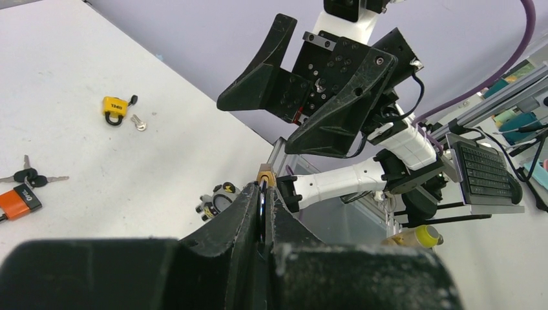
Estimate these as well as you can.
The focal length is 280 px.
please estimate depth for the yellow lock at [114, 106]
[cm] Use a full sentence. Seen from the camera, the yellow lock at [114, 106] lies at a depth of 61.1 centimeters.
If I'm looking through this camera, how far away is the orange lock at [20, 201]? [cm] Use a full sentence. The range from the camera to the orange lock at [20, 201] is 43.2 centimeters.
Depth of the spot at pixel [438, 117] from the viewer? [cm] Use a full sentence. Seen from the camera, the spot at pixel [438, 117] lies at a depth of 75.8 centimeters.
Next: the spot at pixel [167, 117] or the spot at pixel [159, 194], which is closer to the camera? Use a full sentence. Between the spot at pixel [167, 117] and the spot at pixel [159, 194], the one that comes first in depth is the spot at pixel [159, 194].
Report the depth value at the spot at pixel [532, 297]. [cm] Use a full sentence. Measured from the camera, the spot at pixel [532, 297] is 178.3 centimeters away.
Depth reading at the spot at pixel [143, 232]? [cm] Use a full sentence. The camera sees the spot at pixel [143, 232] at a depth of 53.3 centimeters.
